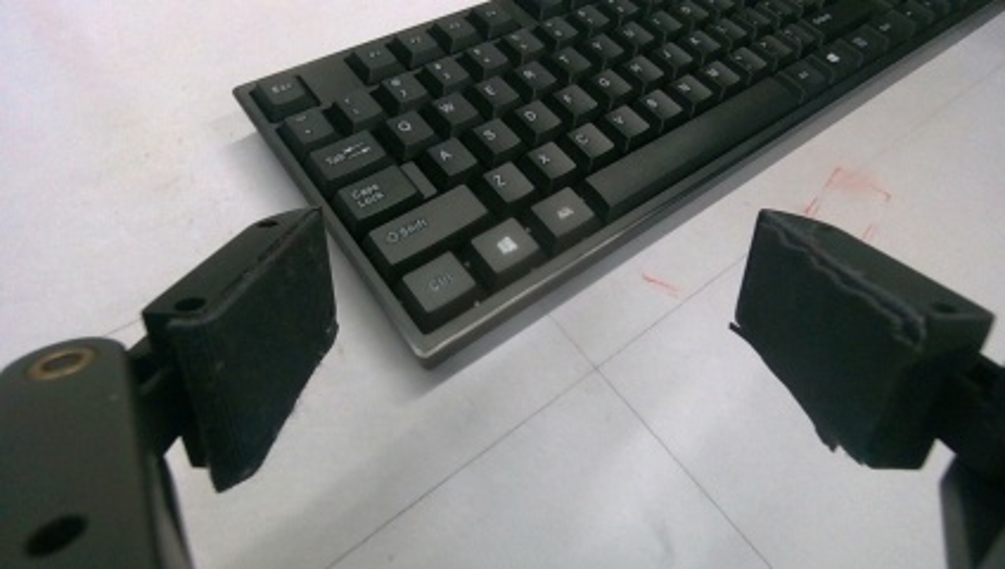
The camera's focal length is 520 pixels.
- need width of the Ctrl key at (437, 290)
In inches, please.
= 0.8
